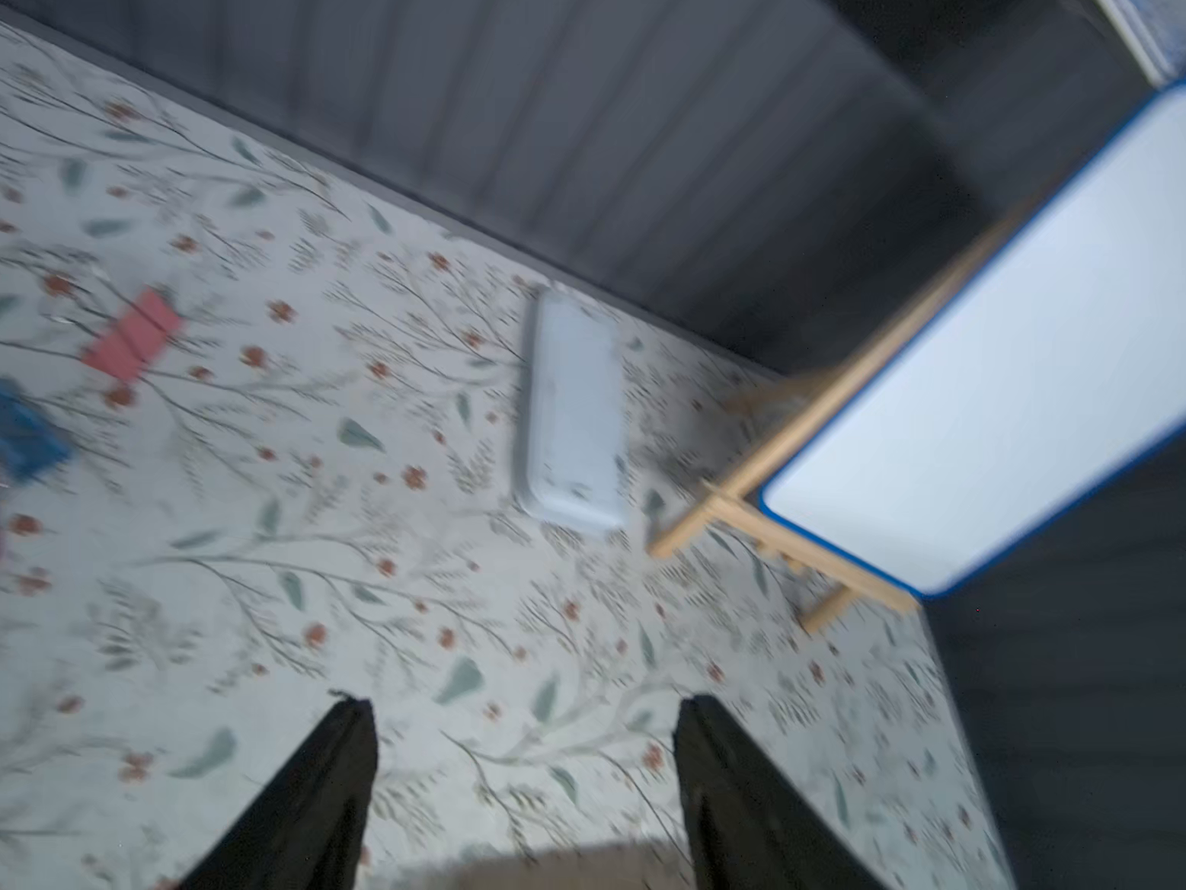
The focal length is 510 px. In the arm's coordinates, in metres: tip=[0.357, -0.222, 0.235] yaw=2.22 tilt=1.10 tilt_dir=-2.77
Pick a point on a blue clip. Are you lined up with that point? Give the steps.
Blue clip: pixel (4, 427)
Going straight down, the gripper lands at: (316, 757)
Error right in the picture ≈ -0.174 m
Error up in the picture ≈ 0.127 m
Picture right, in the arm's axes = (cos(yaw), sin(yaw)) = (cos(2.22), sin(2.22)) = (-0.605, 0.797)
Picture up, in the arm's axes = (-sin(yaw), cos(yaw)) = (-0.797, -0.605)
Move = error right × picture right + error up × picture up = -0.174 × (-0.605, 0.797) + 0.127 × (-0.797, -0.605) = (0.004, -0.216) m
New position = tip + move = (0.357, -0.222) + (0.004, -0.216) = (0.361, -0.438) m
Length of the move = √(0.004² + (-0.216)²) = 0.216 m
Lined up (within 0.02 m)? 0.216 ≥ 0.02, so no
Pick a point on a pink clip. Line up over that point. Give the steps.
Pink clip: pixel (131, 345)
Going straight down, the gripper lands at: (316, 757)
Error right in the picture ≈ -0.140 m
Error up in the picture ≈ 0.186 m
Picture right, in the arm's axes = (cos(yaw), sin(yaw)) = (cos(2.22), sin(2.22)) = (-0.605, 0.797)
Picture up, in the arm's axes = (-sin(yaw), cos(yaw)) = (-0.797, -0.605)
Move = error right × picture right + error up × picture up = -0.140 × (-0.605, 0.797) + 0.186 × (-0.797, -0.605) = (-0.064, -0.224) m
New position = tip + move = (0.357, -0.222) + (-0.064, -0.224) = (0.293, -0.446) m
Length of the move = √((-0.064)² + (-0.224)²) = 0.233 m
Lined up already (within 0.02 m)? 0.233 ≥ 0.02, so no
